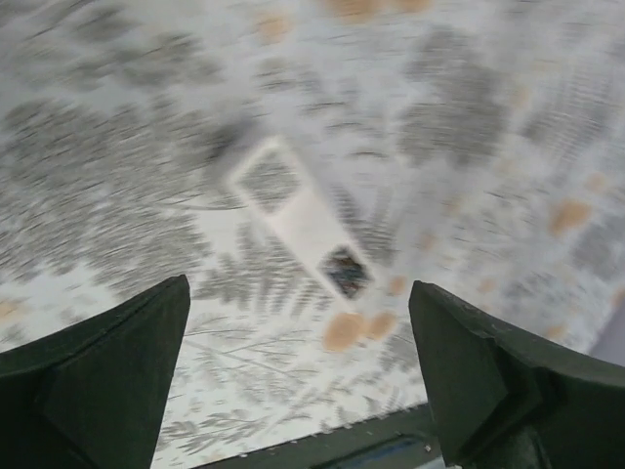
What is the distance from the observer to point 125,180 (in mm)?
194

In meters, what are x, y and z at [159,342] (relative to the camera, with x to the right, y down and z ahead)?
(-0.045, 0.032, 0.122)

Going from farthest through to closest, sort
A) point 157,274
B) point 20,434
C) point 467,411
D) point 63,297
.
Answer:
point 157,274 → point 63,297 → point 467,411 → point 20,434

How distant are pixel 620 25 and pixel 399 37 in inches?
9.85

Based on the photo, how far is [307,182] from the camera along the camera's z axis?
0.743ft

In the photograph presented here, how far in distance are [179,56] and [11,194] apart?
92 mm

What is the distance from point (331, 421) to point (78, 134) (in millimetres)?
322

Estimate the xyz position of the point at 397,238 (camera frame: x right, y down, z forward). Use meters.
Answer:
(0.065, 0.003, 0.320)

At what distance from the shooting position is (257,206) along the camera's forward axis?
21.6 cm

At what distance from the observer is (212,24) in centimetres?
18.6

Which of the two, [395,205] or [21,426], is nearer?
[21,426]

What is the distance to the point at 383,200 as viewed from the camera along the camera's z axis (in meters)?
0.29

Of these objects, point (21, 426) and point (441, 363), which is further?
point (441, 363)

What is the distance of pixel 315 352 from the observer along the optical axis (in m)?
0.33

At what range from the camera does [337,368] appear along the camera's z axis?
35.2cm

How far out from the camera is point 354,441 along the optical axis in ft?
1.39

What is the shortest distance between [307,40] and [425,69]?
0.291 feet

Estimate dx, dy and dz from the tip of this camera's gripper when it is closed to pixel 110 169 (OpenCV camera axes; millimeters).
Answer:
(-87, -50, 39)

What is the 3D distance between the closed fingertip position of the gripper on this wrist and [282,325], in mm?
151

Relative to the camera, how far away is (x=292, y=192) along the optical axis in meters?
0.22

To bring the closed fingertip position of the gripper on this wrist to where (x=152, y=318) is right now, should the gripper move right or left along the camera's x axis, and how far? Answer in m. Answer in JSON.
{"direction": "left", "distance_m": 0.040}

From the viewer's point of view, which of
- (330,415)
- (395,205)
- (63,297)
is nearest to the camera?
(63,297)

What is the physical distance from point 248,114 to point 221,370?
0.553ft

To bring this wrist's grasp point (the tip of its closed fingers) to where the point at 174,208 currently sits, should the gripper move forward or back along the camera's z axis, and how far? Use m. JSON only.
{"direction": "forward", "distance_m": 0.064}

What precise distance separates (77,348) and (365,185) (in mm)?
218

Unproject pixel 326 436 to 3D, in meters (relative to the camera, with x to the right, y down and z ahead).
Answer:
(0.013, 0.188, 0.388)

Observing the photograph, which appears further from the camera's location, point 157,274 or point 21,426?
point 157,274
